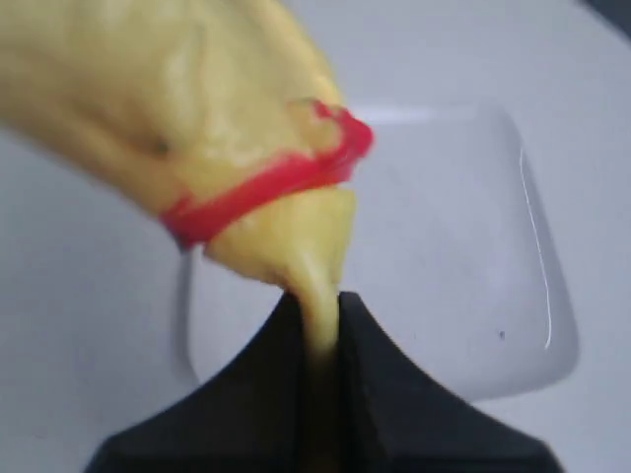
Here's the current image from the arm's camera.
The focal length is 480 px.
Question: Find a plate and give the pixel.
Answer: (473, 245)

